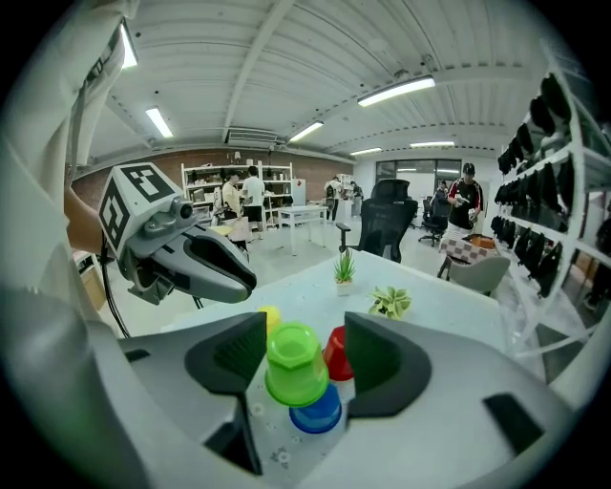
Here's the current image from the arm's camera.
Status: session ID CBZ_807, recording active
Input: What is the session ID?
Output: The session ID is CBZ_807.
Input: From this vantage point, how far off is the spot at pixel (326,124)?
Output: 3.0 m.
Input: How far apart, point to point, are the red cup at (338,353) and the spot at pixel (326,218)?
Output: 2.6 m.
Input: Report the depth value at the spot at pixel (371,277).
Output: 0.5 m.
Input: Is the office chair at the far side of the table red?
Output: No, the office chair is black.
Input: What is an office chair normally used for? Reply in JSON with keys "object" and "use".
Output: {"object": "office chair", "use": "sitting at a desk or table"}
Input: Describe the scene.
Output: A gripper is reaching over a pale table that holds some colorful cups and two small plants. Behind it is a bright workshop-like room with shelves, chairs and several people, under a white ceiling with strip lights.
